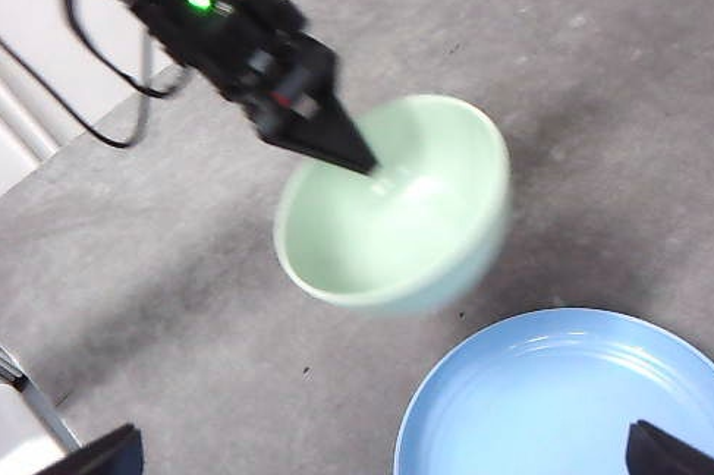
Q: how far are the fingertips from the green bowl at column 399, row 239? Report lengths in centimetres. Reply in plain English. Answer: Around 30.5 centimeters to the green bowl.
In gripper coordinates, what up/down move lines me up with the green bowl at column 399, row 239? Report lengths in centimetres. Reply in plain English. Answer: Move the gripper 5.3 centimeters down.
